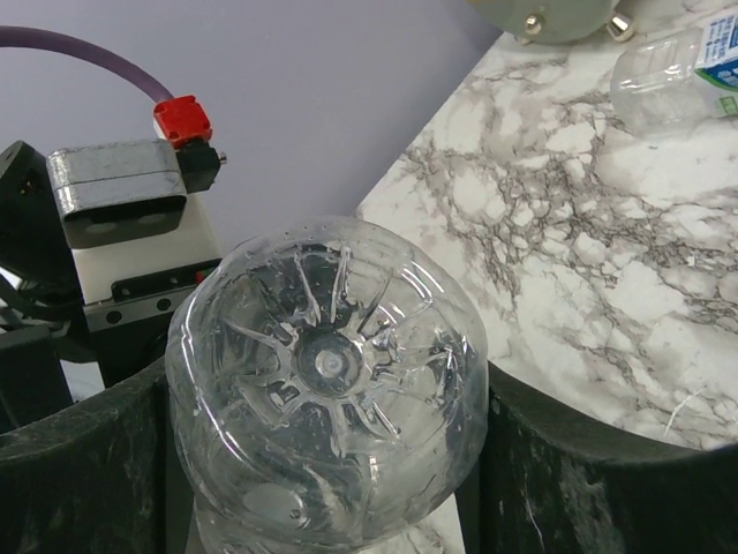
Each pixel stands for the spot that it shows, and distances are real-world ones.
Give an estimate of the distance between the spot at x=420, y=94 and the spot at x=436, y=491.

76.0 cm

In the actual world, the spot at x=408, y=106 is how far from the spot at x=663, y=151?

41.8 cm

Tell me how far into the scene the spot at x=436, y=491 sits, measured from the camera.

9.6 cm

